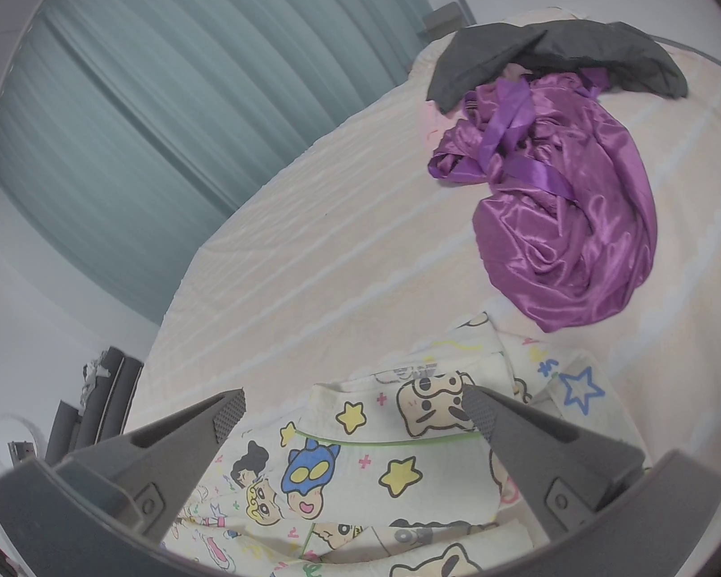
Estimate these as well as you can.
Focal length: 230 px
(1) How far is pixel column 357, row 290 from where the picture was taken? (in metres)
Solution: 0.241m
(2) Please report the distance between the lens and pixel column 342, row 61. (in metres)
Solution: 0.902m
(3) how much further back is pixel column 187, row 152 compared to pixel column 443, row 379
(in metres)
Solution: 0.881m
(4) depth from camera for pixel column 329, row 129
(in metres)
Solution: 1.136m
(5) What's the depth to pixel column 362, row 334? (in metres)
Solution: 0.202m
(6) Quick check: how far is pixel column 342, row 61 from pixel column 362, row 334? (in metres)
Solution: 1.424m
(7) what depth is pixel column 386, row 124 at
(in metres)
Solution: 0.532m
